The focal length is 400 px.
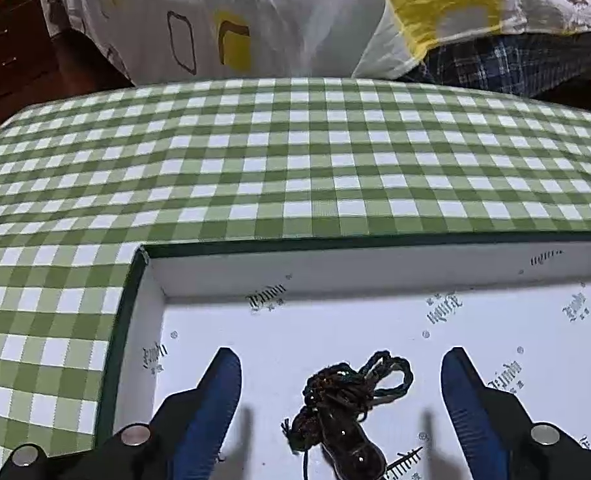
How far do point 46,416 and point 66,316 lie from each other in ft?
0.17

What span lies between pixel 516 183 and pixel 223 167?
0.20 metres

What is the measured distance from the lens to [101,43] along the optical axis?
109.2 centimetres

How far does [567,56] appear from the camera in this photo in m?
0.63

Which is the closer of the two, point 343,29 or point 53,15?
point 343,29

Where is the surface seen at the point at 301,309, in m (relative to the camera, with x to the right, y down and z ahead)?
(0.002, 0.029, 0.169)

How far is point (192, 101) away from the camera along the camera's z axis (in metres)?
0.32

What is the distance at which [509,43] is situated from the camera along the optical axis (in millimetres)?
435

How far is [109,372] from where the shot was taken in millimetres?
121

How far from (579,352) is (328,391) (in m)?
0.12

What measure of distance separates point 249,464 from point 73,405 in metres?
0.08

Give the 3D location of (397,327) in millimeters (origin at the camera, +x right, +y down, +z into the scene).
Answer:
(42, 37, 161)

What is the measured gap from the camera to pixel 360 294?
0.17m

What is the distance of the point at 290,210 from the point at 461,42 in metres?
0.34

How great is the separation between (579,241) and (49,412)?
9.96 inches

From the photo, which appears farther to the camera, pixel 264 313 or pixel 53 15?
pixel 53 15

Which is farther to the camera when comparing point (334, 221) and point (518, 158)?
point (518, 158)

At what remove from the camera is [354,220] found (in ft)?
0.68

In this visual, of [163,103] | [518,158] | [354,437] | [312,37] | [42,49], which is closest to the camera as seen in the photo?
[354,437]

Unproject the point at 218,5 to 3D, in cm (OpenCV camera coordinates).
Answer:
(-11.3, -32.1, 47.9)

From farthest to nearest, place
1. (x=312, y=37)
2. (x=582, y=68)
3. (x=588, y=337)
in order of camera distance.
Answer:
(x=582, y=68) > (x=312, y=37) > (x=588, y=337)

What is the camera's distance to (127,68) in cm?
94.9

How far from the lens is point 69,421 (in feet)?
0.46
